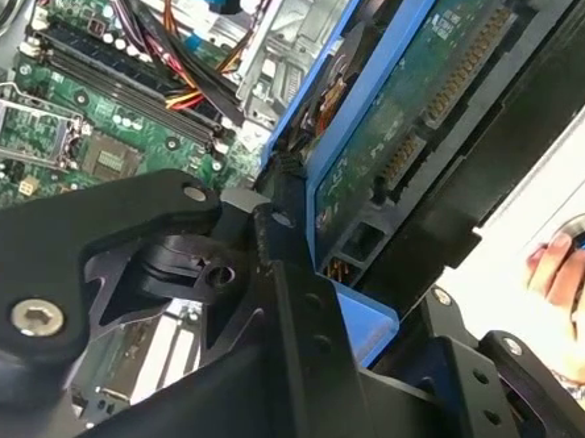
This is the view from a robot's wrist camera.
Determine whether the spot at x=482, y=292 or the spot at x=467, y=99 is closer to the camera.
the spot at x=467, y=99

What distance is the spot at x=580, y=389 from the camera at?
about 48.6 centimetres

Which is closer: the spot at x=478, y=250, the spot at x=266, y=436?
the spot at x=266, y=436

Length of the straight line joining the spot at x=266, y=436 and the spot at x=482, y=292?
about 47.1 centimetres

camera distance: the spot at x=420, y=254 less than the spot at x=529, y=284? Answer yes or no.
yes

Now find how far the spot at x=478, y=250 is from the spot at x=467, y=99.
about 40.3 centimetres

